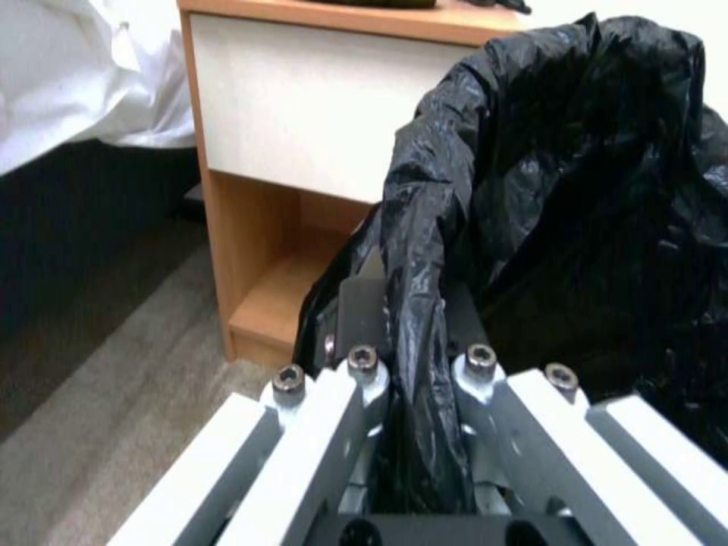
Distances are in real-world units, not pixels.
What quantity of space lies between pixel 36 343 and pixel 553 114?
84.9cm

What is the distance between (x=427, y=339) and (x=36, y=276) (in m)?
0.518

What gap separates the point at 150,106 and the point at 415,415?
540 millimetres

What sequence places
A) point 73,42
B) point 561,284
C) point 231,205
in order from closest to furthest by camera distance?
point 561,284 < point 73,42 < point 231,205

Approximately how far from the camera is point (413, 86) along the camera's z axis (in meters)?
0.391

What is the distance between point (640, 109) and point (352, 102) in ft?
0.991

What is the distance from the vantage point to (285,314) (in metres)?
0.654

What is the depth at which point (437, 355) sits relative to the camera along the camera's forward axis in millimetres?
92

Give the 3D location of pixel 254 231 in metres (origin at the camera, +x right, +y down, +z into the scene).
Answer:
(-0.193, -0.054, 0.661)

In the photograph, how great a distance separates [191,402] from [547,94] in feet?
1.992

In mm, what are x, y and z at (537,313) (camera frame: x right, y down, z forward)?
(94, 17, 198)

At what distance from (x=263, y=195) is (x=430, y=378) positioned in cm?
62.9

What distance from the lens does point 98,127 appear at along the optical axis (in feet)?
1.434

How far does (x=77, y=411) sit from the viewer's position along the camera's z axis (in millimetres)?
573

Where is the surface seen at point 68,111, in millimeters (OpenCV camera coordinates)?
(-279, -115, 348)

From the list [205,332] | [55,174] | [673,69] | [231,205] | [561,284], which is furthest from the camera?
[205,332]

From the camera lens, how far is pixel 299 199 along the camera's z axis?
84.2 centimetres

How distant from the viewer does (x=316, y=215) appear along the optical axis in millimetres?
862

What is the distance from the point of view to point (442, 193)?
0.117 metres

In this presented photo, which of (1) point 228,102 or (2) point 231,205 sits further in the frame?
(2) point 231,205

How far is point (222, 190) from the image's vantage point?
55.4cm

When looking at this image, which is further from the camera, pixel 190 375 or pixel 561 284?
pixel 190 375
